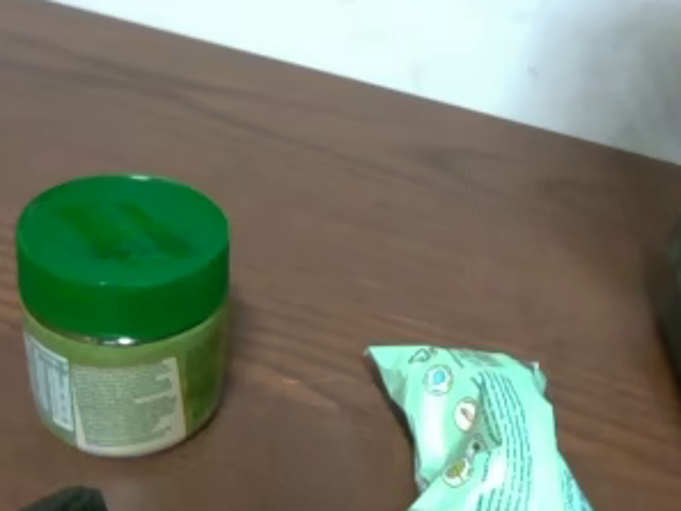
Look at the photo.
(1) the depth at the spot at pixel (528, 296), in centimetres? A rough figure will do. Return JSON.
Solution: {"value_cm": 40}
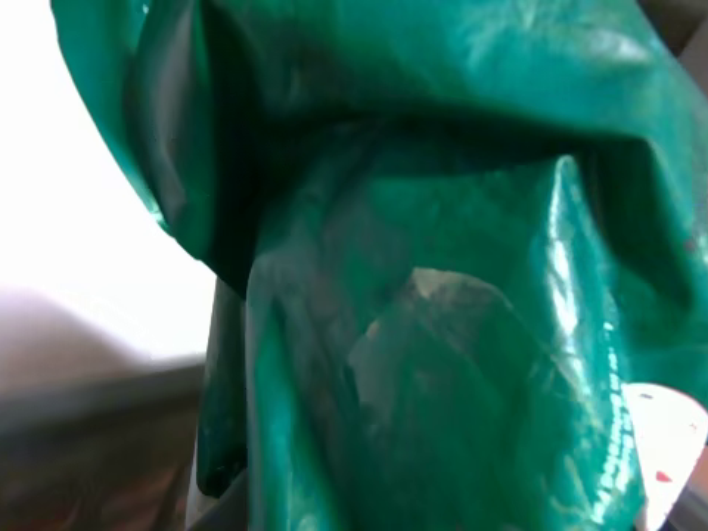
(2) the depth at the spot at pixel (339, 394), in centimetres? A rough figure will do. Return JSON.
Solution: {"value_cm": 6}
